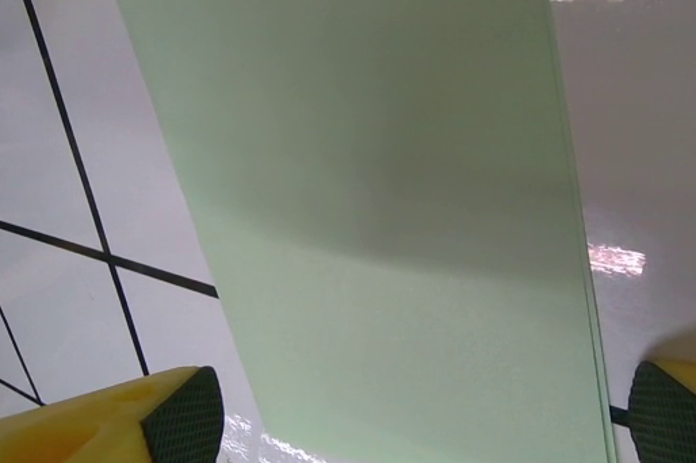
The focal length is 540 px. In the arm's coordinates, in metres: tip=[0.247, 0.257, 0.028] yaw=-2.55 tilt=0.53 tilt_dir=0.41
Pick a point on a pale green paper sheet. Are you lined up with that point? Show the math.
Pale green paper sheet: pixel (340, 29)
Going straight down, the gripper lands at: (468, 337)
Offset right in the picture ≈ -0.024 m
Offset up in the picture ≈ 0.059 m
Picture right, in the arm's axes = (cos(yaw), sin(yaw)) = (cos(-2.55), sin(-2.55)) = (-0.830, -0.558)
Picture up, in the arm's axes = (-sin(yaw), cos(yaw)) = (0.558, -0.830)
Move = offset right × picture right + offset up × picture up = -0.024 × (-0.830, -0.558) + 0.059 × (0.558, -0.830) = (0.053, -0.036) m
Goal = tip + move = (0.247, 0.257) + (0.053, -0.036) = (0.300, 0.221) m
Distance to move = √(0.053² + (-0.036)²) = 0.064 m
Lined up (within 0.02 m)? 0.064 ≥ 0.02, so no
